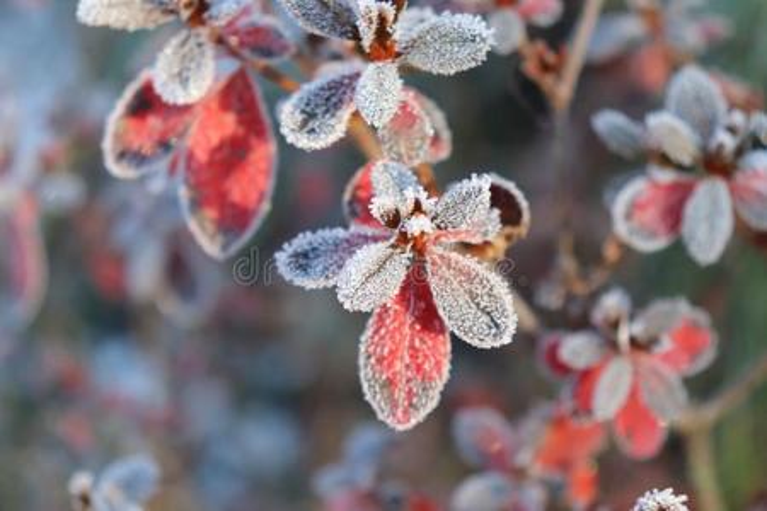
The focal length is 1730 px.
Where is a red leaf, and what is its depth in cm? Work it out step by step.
Pixel: (229, 167)
Endpoints: (219, 258), (241, 68)
Span in the image = √((241 − 219)² + (258 − 68)²) = 191 px
True span ≈ 2.6 cm
Distance from the camera = focal length × true span / span in the image = 1730 × 2.6 / 191 = 23.5 cm
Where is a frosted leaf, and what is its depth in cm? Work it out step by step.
Pixel: (404, 356)
Endpoints: (397, 428), (413, 271)
Span in the image = √((413 − 397)² + (428 − 271)²) = 158 px
True span ≈ 1.9 cm
Distance from the camera = focal length × true span / span in the image = 1730 × 1.9 / 158 = 20.8 cm
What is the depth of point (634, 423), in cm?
24.4
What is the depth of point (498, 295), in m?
0.202
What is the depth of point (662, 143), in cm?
23.4
